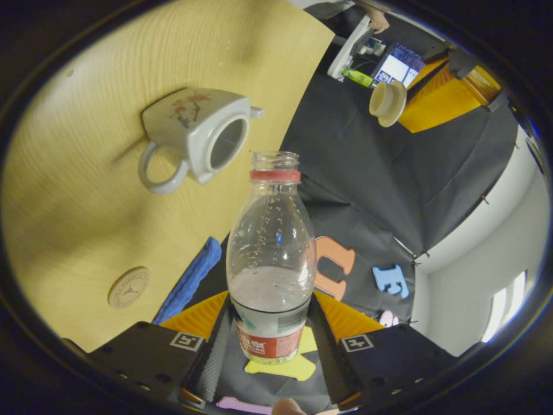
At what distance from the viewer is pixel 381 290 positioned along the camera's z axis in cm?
71.4

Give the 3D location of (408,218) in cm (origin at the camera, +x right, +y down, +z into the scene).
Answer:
(74.7, 4.9, 88.3)

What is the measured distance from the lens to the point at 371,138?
836 millimetres

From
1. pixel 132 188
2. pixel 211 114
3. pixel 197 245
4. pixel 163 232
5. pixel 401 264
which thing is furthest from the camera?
pixel 401 264

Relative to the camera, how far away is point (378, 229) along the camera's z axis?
2.701ft

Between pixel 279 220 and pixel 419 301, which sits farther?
pixel 419 301

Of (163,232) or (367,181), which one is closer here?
(163,232)

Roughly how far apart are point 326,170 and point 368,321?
0.89 m

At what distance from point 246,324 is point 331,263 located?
27.53 inches

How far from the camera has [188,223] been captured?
1.102ft

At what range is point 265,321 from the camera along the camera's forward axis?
0.313ft

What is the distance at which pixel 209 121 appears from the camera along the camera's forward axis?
132 mm

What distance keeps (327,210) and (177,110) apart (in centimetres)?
77.3

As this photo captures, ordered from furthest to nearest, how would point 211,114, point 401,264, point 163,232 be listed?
point 401,264 → point 163,232 → point 211,114

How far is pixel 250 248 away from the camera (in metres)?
0.10

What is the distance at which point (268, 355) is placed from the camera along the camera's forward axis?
103 mm

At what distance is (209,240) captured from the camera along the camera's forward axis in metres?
0.47

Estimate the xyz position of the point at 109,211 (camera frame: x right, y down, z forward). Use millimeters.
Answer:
(-180, -1, 145)

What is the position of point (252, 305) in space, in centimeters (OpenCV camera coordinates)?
(-1.3, 6.4, 9.6)

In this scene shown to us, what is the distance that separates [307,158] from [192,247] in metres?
0.72

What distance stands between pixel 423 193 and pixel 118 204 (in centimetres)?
129.6

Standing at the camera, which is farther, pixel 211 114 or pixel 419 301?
pixel 419 301

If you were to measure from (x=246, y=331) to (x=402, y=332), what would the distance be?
0.10m
